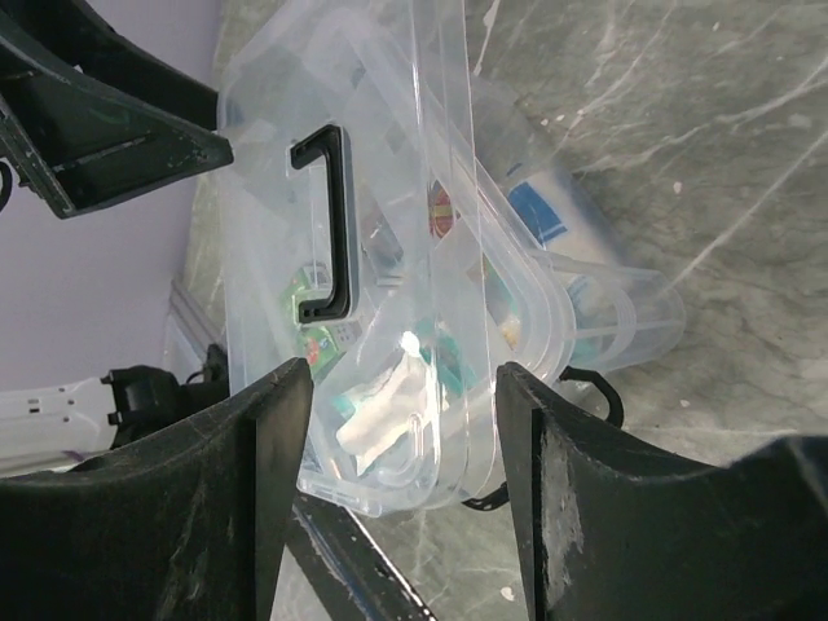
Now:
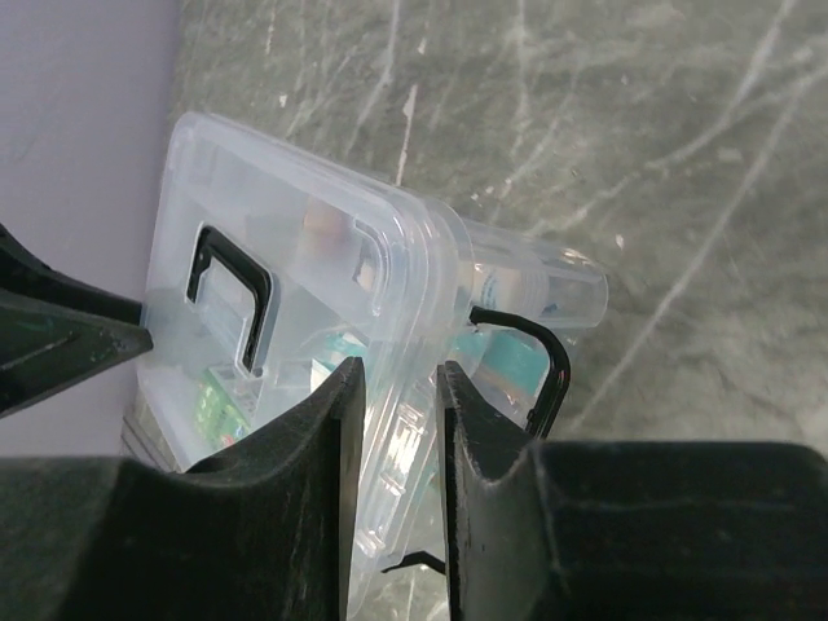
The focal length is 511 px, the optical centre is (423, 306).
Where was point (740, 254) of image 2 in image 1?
[786, 216]
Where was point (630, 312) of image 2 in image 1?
[673, 254]
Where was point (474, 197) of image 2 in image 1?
[543, 122]
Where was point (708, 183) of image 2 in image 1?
[772, 145]
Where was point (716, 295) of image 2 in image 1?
[754, 250]
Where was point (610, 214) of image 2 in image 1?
[673, 160]
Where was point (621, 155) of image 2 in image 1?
[696, 105]
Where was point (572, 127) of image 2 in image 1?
[653, 67]
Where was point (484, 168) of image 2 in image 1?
[558, 95]
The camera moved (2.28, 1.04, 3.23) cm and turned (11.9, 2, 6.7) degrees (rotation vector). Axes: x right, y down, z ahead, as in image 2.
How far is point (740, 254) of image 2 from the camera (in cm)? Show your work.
In image 1: (786, 216)
Lens distortion: small
Without the rotation = (786, 216) rotated by (-11.9, -2, -6.7) degrees = (746, 285)
Shift in y = 285 - 254 = 31 px
Pixels from centre = 285 - 306 = -21 px
Depth = (focal length × move down - pixels from centre × move ahead) / shift = (511 × 1.04 - (-21) × 3.23) / 31 = (531.44 - (-67.83)) / 31 = 599.27 / 31 = 19.3 cm
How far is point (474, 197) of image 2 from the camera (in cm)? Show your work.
In image 1: (543, 122)
Lens distortion: small
Without the rotation = (543, 122) rotated by (-11.9, -2, -6.7) degrees = (504, 225)
Shift in x = 504 - 474 = 30 px
Pixels from centre = 504 - 423 = 81 px
Depth = (focal length × move right - pixels from centre × move ahead) / shift = (511 × 2.28 - 81 × 3.23) / 30 = (1165.08 - 261.63) / 30 = 903.45 / 30 = 30.1 cm
